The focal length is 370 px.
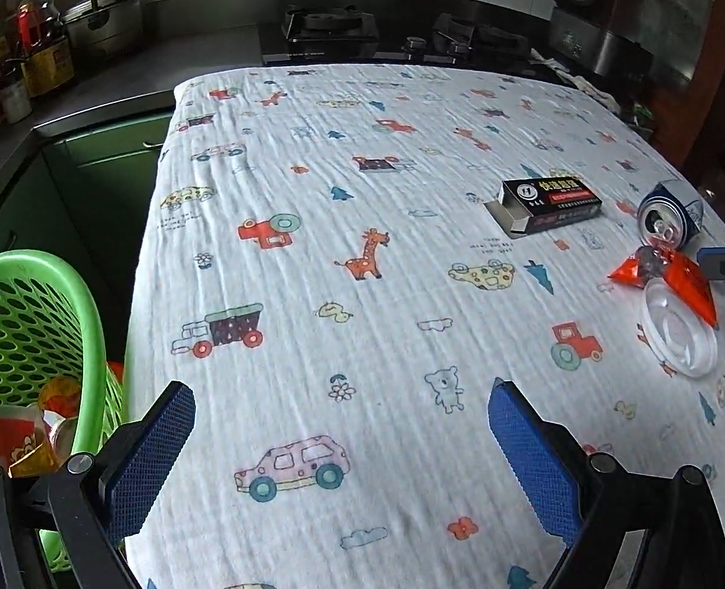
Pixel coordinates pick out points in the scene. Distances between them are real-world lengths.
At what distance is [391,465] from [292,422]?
5.3cm

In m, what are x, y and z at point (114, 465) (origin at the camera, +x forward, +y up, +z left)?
(0.064, -0.040, 0.056)

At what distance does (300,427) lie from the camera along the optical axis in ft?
0.567

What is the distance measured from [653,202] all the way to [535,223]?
0.146 metres

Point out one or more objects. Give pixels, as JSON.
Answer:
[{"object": "red paper cup", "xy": [0, 433]}]

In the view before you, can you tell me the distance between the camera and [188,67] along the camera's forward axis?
0.535 m

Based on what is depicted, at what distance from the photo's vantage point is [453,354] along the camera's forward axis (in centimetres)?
20.7

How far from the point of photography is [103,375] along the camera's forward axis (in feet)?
0.528

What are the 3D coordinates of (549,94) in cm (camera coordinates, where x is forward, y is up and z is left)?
(55.6, 37.1, -35.8)

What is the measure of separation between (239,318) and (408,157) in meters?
0.223

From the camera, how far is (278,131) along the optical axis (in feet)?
1.145

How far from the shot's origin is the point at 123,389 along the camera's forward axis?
0.172 m

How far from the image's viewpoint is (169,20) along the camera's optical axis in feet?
2.304

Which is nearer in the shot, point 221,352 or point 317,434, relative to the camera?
point 317,434

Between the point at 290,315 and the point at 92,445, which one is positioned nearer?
the point at 92,445

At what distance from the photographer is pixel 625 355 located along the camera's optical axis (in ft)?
0.704

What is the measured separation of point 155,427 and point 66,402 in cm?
22.8

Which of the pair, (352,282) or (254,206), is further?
(254,206)
